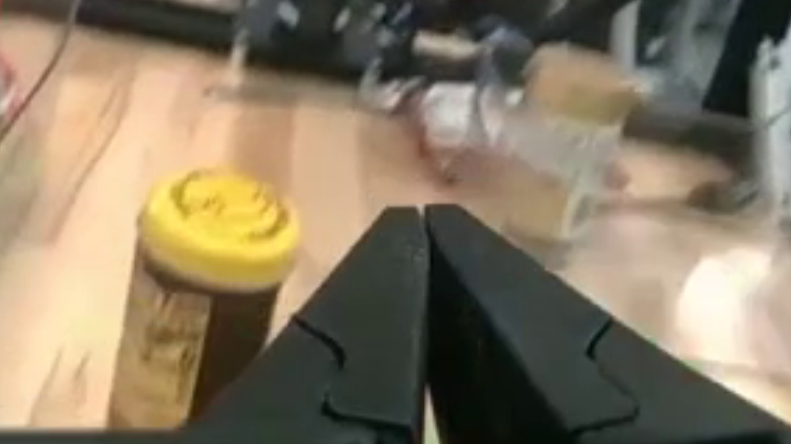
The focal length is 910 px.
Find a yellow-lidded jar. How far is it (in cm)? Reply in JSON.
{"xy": [216, 249], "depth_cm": 26.1}
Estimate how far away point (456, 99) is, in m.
0.64
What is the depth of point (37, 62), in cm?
64.6
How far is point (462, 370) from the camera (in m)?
0.08
